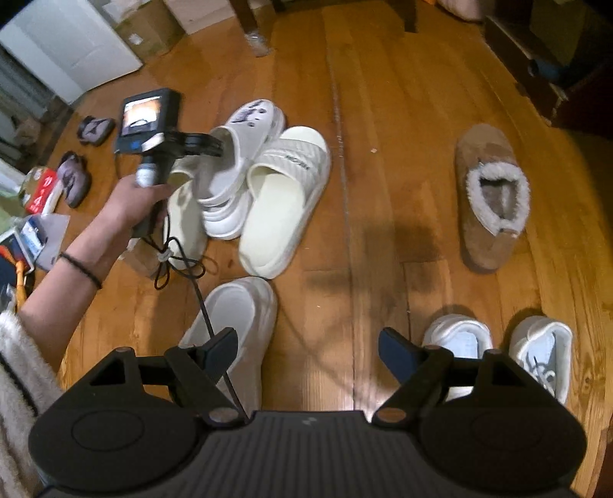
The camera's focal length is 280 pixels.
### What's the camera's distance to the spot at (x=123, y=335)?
It's roughly 467 millimeters from the lens.

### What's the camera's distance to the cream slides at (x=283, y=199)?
It's roughly 420 millimeters from the lens.

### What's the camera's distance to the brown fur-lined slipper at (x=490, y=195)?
It's roughly 296 millimeters from the lens.

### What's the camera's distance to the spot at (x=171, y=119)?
It's roughly 275 millimeters from the lens.

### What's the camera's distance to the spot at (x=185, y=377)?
It's roughly 72 millimeters from the lens.

